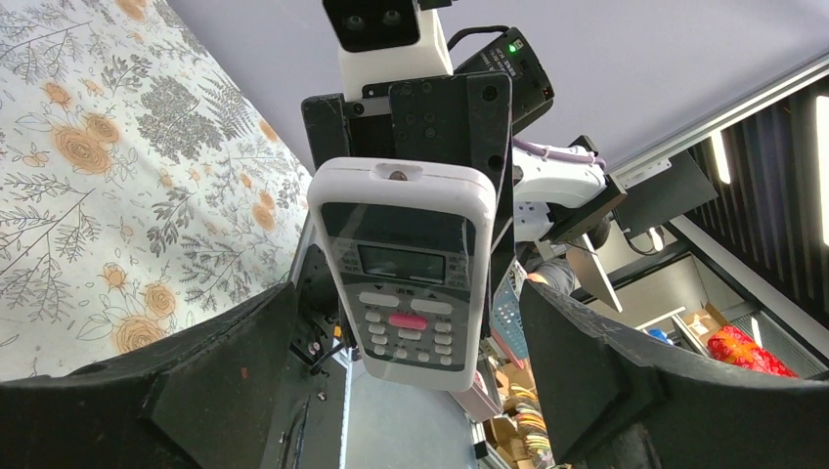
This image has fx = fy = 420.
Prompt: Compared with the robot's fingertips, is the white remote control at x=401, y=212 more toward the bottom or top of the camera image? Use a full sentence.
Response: The white remote control at x=401, y=212 is nearer the top of the camera image than the robot's fingertips.

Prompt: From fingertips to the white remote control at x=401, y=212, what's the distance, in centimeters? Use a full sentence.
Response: The white remote control at x=401, y=212 sits 4.5 centimeters from the gripper's fingertips.

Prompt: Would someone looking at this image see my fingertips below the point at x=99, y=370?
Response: No.

